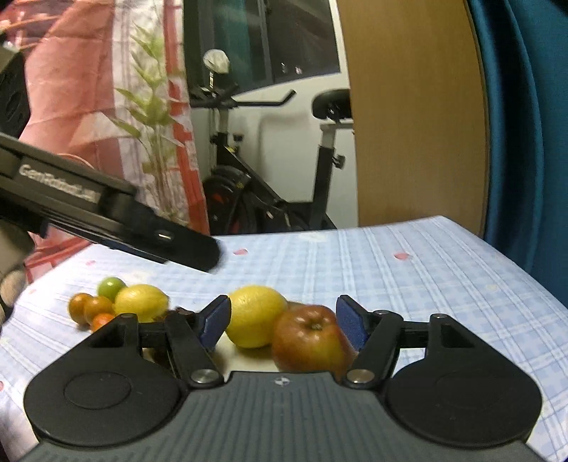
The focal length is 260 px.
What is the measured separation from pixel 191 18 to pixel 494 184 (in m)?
2.011

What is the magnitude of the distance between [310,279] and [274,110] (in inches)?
45.93

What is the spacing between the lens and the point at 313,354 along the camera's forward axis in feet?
0.505

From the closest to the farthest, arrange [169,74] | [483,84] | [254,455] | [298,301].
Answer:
[254,455]
[298,301]
[483,84]
[169,74]

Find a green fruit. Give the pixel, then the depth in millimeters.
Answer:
(111, 287), 282 millimeters

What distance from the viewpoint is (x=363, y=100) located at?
501mm

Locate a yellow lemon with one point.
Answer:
(255, 315)

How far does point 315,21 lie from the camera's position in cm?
103.9

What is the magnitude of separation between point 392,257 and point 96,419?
0.385 metres

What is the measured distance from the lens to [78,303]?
250 mm

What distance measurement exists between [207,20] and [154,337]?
6.936ft

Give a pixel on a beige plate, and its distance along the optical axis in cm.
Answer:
(234, 355), 21.3 cm

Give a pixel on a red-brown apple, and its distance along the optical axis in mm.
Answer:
(310, 341), 160 mm

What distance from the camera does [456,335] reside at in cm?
7.0

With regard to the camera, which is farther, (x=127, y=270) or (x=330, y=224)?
(x=330, y=224)

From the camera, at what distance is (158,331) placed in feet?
0.264

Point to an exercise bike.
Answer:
[270,199]

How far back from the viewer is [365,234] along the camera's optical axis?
454mm

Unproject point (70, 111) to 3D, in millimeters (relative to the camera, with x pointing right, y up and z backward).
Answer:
(-757, 445, -652)

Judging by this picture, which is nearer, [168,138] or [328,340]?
[328,340]

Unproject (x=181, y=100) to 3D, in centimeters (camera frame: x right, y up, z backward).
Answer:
(-45.1, 61.5, -104.2)

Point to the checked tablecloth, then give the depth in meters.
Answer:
(408,284), 0.291 meters

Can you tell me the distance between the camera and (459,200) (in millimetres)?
458
